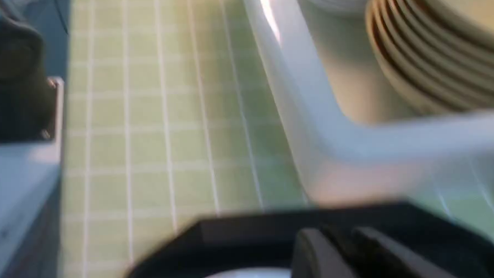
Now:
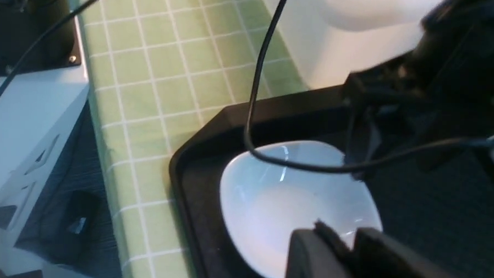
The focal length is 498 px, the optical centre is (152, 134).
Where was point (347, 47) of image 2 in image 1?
[346, 174]
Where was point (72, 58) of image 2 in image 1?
[45, 134]
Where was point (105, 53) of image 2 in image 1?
[82, 133]
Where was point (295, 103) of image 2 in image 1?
[281, 226]
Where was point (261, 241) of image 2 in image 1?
out of view
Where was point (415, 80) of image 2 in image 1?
moved
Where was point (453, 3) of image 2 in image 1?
moved
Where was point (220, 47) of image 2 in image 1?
[212, 140]
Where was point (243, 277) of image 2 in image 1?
out of view
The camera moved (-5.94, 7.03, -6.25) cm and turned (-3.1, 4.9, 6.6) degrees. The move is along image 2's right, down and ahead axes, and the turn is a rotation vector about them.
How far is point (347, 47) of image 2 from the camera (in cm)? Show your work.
In image 1: (346, 174)
Lens distortion: small
Corrected for the turn = (346, 174) rotated by (3.1, -4.9, -6.6) degrees = (300, 127)
Parallax in y = 127 - 47 = 80 px
Pixels from centre = 127 - 134 = -7 px
Depth = (focal length * move down - pixels from centre * move ahead) / parallax = (498 * 7.03 - (-7) * (-6.25)) / 80 = (3500.94 - 43.75) / 80 = 3457.19 / 80 = 43.2 cm
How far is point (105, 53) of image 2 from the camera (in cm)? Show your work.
In image 1: (82, 133)
Lens distortion: small
Corrected for the turn = (82, 133) rotated by (3.1, -4.9, -6.6) degrees = (37, 117)
Parallax in x = 37 - 105 = -68 px
Pixels from centre = 37 - 152 = -115 px
Depth = (focal length * move right - pixels from centre * move ahead) / parallax = (498 * (-5.94) - (-115) * (-6.25)) / (-68) = (-2958.12 - 718.75) / (-68) = -3676.87 / (-68) = 54.1 cm
